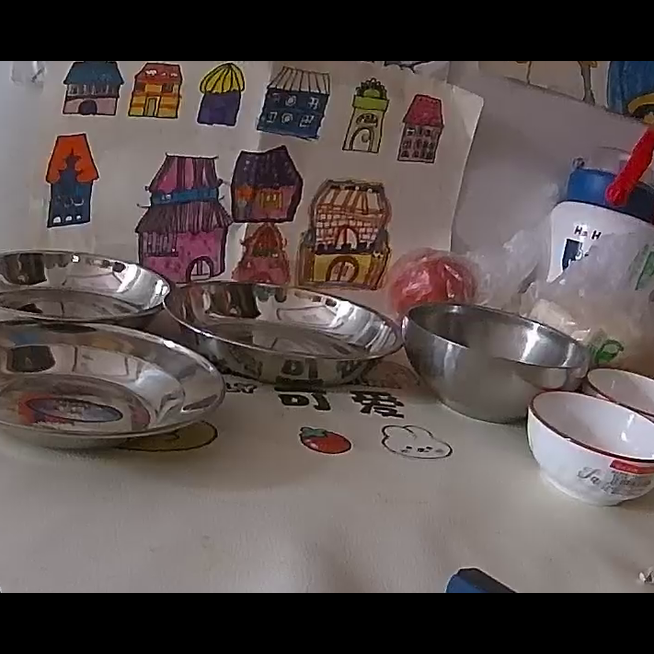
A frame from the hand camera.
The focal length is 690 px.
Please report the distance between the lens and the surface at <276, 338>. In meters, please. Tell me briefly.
About 0.48 m.
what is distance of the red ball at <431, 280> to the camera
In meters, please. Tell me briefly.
Roughly 0.55 m from the viewpoint.
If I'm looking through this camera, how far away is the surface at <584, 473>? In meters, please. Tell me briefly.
Maybe 0.32 m.
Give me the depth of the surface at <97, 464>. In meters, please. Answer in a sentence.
It's about 0.29 m away.
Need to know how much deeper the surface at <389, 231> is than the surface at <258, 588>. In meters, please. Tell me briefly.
About 0.39 m.
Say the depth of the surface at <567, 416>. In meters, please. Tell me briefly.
Close to 0.38 m.
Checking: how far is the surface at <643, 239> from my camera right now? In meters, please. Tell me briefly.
0.49 m.
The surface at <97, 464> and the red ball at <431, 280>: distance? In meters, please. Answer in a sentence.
They're about 0.34 m apart.
